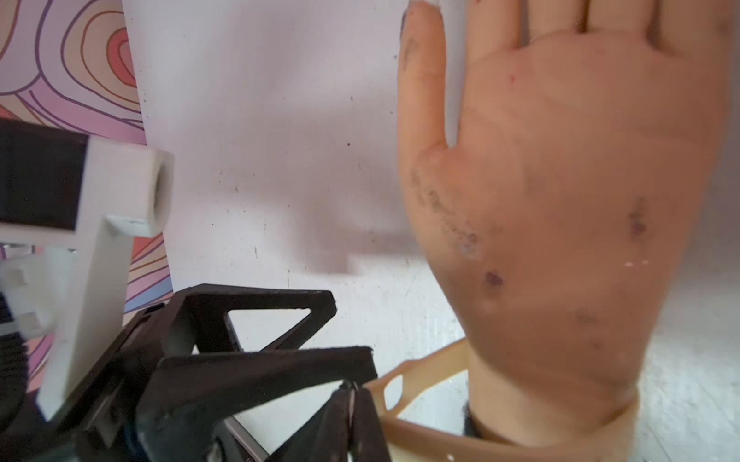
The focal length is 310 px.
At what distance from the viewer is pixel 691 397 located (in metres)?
0.108

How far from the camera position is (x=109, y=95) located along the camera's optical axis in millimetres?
500

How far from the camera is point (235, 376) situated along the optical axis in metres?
0.106

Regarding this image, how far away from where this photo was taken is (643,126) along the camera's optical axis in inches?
3.33

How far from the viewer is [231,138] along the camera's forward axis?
296 mm

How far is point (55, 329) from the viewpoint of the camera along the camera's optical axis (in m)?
0.109

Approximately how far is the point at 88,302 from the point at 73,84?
56.4 cm

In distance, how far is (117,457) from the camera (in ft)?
0.326

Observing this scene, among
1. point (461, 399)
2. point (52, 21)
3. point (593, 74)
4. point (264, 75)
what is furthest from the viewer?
point (52, 21)

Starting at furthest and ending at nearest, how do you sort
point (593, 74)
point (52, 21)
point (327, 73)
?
point (52, 21)
point (327, 73)
point (593, 74)

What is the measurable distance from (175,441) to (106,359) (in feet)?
0.176

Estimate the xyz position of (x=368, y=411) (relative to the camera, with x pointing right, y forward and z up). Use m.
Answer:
(-0.001, 0.082, -0.044)

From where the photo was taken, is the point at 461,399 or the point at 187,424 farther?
the point at 461,399

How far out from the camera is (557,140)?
9.3cm

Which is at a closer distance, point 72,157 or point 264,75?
point 72,157

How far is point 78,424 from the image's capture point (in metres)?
0.097

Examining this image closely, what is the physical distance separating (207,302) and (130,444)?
0.070m

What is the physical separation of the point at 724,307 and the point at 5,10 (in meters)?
0.761

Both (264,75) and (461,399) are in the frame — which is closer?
(461,399)

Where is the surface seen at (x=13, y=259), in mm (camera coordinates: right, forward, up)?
(-125, 105, -9)

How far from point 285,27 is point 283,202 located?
11.9 cm

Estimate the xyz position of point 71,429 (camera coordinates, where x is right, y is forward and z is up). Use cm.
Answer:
(-9.2, 9.3, -5.7)
